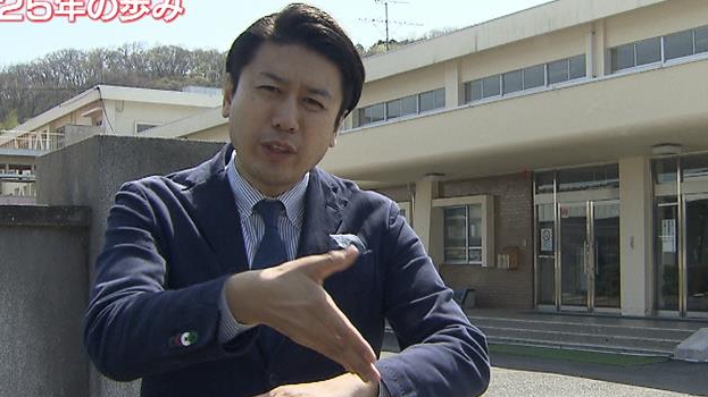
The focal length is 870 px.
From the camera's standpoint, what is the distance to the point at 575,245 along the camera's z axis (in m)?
17.2

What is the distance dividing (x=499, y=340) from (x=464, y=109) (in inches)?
165

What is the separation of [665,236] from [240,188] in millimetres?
14934

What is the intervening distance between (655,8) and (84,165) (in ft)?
55.2

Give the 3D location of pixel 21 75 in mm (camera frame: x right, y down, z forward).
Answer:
(-24455, -9020, 66426)

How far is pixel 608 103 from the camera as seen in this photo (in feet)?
43.1

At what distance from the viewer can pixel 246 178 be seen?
175cm

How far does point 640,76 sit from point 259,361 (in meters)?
12.1

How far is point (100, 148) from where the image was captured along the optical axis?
3211 millimetres

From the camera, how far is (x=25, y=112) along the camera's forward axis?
65.4 meters

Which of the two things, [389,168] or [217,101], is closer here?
[389,168]

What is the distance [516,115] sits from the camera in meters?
14.7

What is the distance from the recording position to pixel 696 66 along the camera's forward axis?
11898mm

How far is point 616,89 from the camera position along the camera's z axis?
13.0 metres

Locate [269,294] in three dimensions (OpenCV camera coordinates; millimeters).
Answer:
(-122, 141, 1280)

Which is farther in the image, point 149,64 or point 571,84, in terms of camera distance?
point 149,64

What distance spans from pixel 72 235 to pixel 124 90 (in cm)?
4095

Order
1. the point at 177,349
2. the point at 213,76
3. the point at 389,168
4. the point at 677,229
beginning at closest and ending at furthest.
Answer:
1. the point at 177,349
2. the point at 677,229
3. the point at 389,168
4. the point at 213,76

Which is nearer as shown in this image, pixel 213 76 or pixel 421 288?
pixel 421 288

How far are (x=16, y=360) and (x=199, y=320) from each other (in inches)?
82.0

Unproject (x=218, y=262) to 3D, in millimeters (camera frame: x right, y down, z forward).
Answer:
(-249, 119, 1626)

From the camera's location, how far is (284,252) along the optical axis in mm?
1691

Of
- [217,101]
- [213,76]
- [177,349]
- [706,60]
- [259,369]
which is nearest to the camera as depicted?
[177,349]
